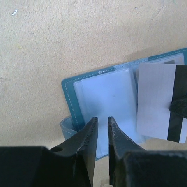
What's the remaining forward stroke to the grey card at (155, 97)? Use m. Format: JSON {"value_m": 0.022}
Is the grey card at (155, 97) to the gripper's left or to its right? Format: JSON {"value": "right"}
